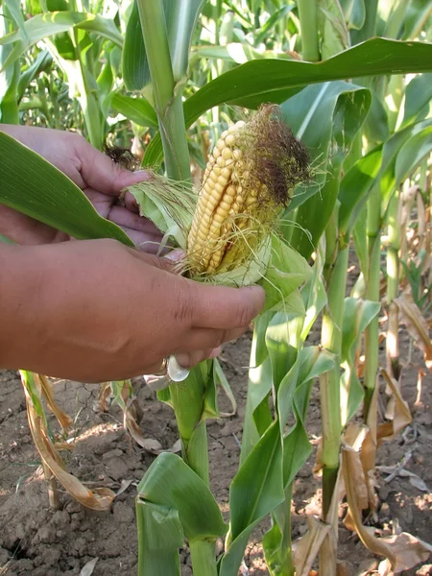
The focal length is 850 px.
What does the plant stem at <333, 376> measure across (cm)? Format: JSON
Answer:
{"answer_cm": 2.3}
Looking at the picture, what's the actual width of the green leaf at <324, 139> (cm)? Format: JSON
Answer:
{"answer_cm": 7.0}
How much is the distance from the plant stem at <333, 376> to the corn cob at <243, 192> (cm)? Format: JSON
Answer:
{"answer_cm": 35.3}
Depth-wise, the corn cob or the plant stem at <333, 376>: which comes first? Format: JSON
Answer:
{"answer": "corn cob"}
